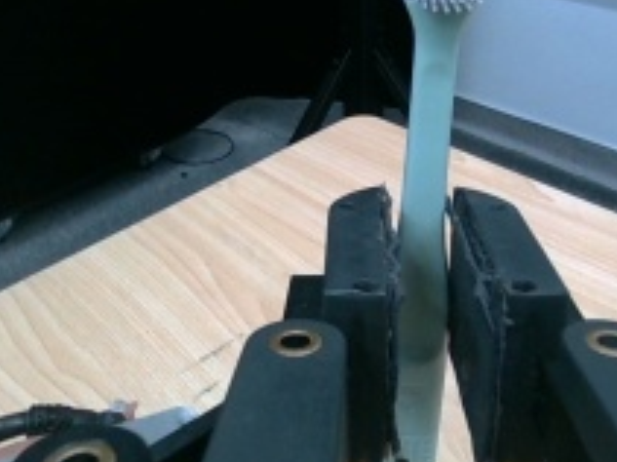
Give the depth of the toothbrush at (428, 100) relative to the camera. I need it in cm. 10
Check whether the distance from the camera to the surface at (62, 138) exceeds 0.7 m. yes
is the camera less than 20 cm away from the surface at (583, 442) yes
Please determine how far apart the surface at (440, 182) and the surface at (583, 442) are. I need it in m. 0.05
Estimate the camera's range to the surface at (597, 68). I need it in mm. 1466
